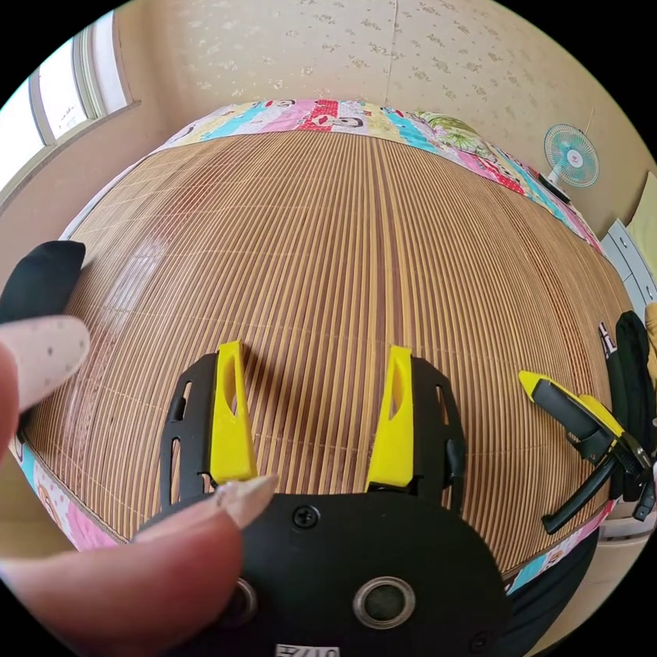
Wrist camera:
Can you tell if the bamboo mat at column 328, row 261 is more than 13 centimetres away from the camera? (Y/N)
Y.
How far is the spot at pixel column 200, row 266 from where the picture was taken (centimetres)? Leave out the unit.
22.3
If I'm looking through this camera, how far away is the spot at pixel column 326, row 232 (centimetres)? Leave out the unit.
25.9
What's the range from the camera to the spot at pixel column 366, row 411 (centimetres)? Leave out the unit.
15.9
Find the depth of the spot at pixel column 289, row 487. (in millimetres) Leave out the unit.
128
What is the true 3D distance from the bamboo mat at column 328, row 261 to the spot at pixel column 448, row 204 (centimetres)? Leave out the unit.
29.0
